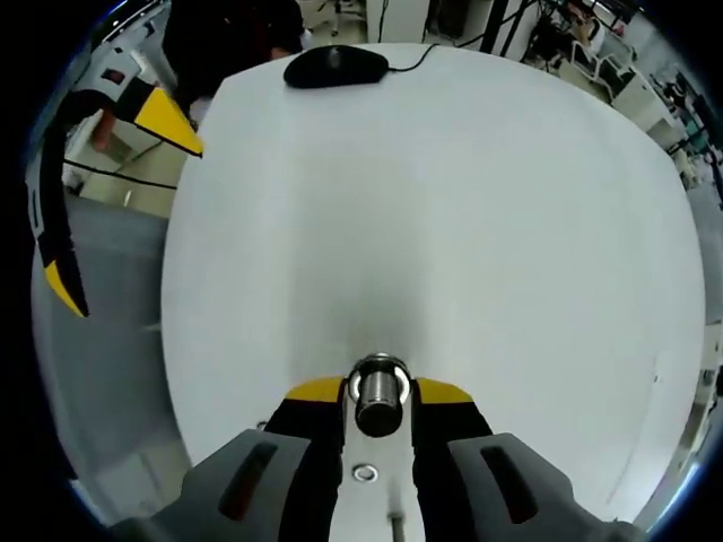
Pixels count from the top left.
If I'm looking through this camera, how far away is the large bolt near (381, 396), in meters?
Approx. 0.089 meters.
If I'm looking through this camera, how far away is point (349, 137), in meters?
Approx. 0.176 meters.
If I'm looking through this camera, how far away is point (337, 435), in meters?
Approx. 0.067 meters.
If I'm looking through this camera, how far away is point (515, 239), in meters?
Approx. 0.155 meters.
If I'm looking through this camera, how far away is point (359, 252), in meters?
Approx. 0.159 meters.
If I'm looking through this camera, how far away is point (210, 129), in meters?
Approx. 0.194 meters.
